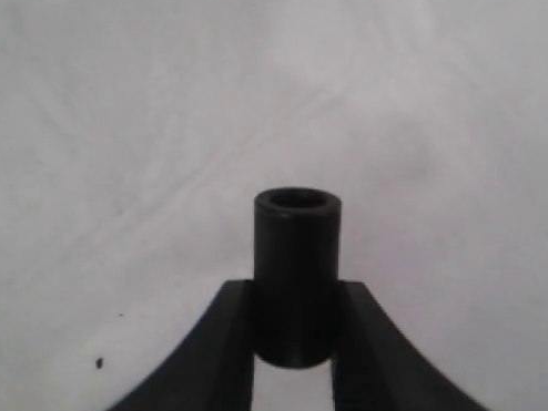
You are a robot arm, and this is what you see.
the black sleeve @ 297,230 distance to camera (inches)	4.3
camera depth of point 414,0 (inches)	7.8
sensor-to-point 240,312 distance (inches)	3.9
distance camera to point 60,360 (inches)	6.9
point 37,380 observed depth (inches)	6.8
point 240,168 depth estimate (inches)	7.3
point 201,52 observed depth (inches)	7.2
